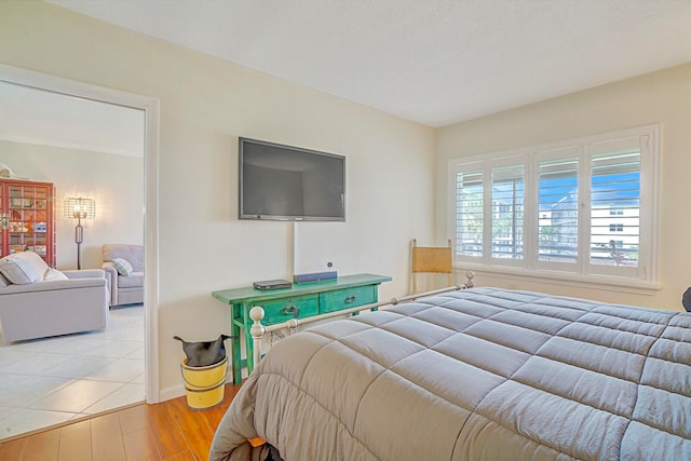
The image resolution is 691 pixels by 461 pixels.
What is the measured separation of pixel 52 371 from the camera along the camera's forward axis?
9.02 ft

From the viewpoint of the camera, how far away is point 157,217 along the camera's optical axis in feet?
7.39

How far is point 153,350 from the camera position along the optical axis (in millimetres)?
2264

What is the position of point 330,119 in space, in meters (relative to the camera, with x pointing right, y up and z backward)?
(-0.14, 1.06, -3.18)

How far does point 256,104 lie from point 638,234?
329cm

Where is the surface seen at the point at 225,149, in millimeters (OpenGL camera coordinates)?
(-929, 625, -2566)

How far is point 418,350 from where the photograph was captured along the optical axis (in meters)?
1.14

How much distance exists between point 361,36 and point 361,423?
86.7 inches

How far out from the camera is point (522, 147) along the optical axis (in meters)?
3.41

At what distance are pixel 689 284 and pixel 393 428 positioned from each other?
2961 mm

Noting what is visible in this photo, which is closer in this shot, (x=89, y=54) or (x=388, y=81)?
(x=89, y=54)

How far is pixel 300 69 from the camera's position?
2645mm

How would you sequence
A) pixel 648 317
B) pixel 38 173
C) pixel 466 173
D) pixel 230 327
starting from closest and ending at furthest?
pixel 648 317, pixel 230 327, pixel 466 173, pixel 38 173

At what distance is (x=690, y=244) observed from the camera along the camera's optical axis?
98.0 inches

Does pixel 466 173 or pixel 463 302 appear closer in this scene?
pixel 463 302

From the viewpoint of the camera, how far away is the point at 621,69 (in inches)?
102

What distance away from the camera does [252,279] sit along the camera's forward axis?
2.71 m

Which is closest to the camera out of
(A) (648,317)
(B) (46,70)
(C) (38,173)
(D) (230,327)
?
(A) (648,317)

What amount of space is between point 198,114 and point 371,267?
2.14 meters

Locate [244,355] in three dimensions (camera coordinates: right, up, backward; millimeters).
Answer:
(-802, -996, -2643)

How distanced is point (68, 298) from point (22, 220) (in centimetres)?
254

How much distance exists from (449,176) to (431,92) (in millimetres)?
1247
